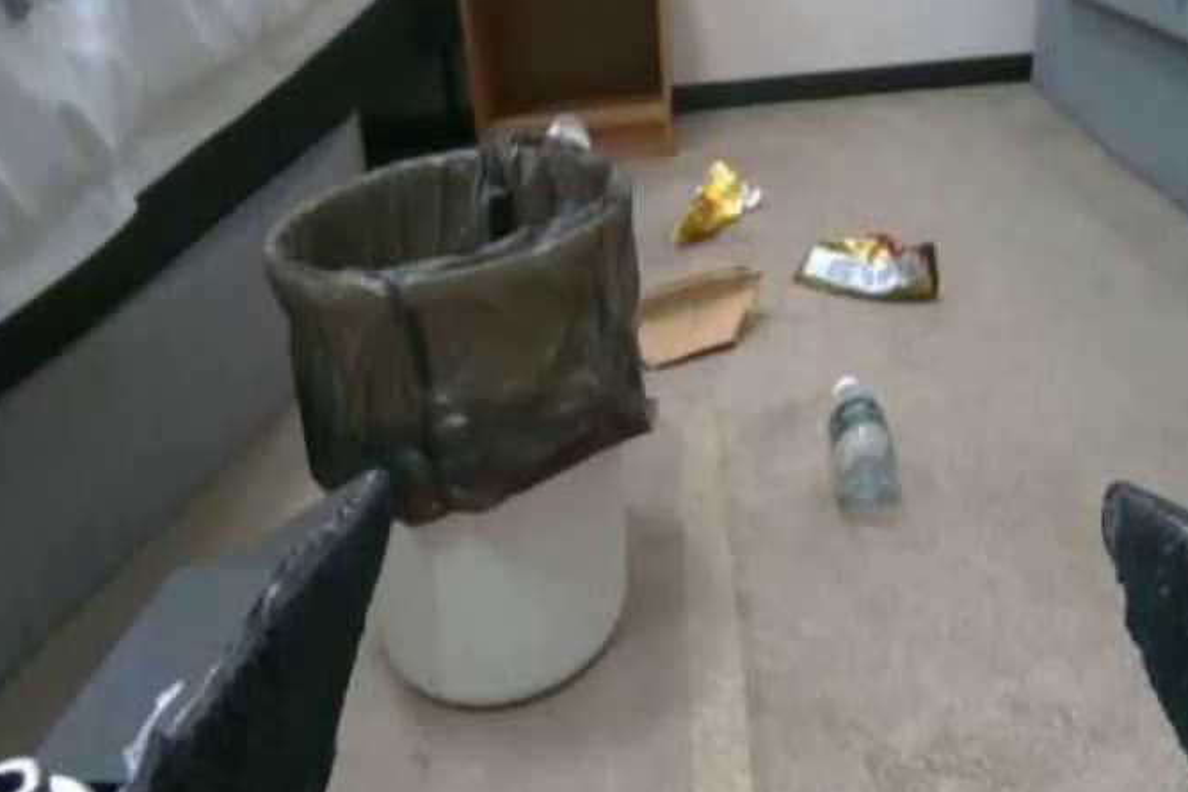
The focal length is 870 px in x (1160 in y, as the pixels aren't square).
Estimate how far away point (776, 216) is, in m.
1.337
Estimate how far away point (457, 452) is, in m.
0.513
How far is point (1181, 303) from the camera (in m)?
1.003
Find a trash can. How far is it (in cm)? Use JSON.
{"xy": [459, 290], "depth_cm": 48.0}
